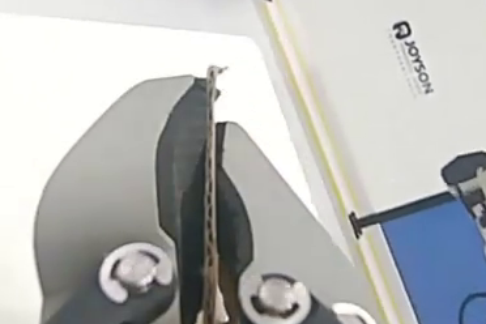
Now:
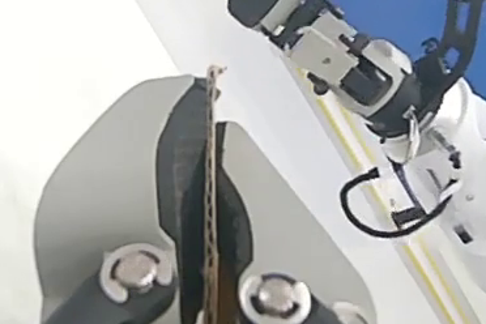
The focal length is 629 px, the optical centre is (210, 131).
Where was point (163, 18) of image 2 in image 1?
hidden
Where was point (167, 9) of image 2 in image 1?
hidden
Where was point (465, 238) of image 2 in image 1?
out of view
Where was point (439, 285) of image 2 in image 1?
out of view
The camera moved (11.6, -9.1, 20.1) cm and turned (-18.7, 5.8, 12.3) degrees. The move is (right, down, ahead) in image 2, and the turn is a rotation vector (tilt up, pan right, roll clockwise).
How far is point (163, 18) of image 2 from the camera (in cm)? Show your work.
Same point in image 1: hidden, so can't triangulate
Depth: about 220.3 cm
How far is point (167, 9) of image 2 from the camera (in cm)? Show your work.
Same point in image 1: hidden, so can't triangulate
Depth: about 224.8 cm
